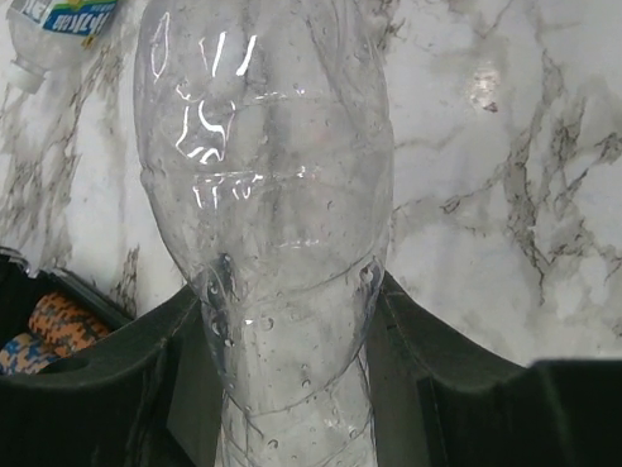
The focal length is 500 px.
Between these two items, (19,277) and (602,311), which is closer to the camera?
(602,311)

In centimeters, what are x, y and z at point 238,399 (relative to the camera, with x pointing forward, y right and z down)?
(10.1, -1.5, 3.3)

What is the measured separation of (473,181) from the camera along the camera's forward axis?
31.5 centimetres

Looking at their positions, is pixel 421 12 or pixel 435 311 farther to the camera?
pixel 421 12

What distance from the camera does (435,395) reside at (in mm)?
62

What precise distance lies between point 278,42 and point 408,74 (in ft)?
0.92

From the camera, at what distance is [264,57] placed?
84mm

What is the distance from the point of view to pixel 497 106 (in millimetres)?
314

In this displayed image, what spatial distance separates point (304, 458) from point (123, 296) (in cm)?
35.4

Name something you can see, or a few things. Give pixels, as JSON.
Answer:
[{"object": "clear bottle", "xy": [262, 194]}]

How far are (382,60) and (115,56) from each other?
0.27 m

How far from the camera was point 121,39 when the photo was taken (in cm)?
46.9

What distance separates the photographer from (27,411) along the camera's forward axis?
0.05 meters

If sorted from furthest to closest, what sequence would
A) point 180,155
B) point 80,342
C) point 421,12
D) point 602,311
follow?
point 80,342 > point 421,12 > point 602,311 > point 180,155

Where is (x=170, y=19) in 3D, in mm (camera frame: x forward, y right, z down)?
(89, -26, -39)

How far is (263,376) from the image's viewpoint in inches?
3.89

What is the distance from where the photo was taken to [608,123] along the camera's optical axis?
28.6cm

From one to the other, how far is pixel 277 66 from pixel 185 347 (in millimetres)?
55
